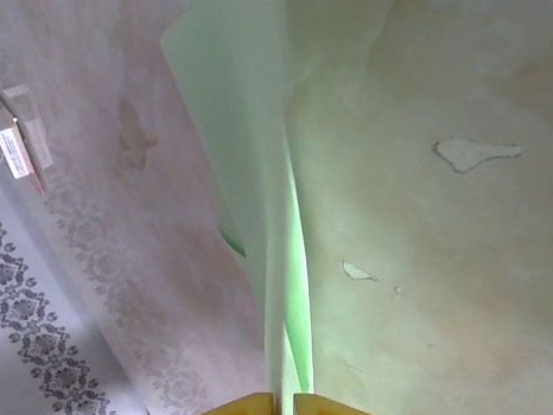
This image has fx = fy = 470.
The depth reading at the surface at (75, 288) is 0.672 m.
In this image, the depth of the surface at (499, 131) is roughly 0.080 m.
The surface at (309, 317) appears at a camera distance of 0.156 m.
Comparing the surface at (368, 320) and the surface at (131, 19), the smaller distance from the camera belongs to the surface at (368, 320).
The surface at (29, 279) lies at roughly 0.682 m from the camera.
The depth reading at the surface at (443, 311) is 0.109 m.
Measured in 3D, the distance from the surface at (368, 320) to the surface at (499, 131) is 0.072 m.
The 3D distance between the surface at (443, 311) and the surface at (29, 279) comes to 0.707 m.
